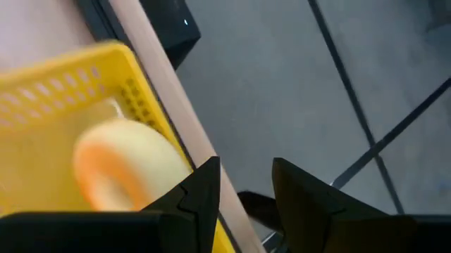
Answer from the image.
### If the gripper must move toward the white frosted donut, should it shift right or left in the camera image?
Left

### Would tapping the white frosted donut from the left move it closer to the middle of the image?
Yes

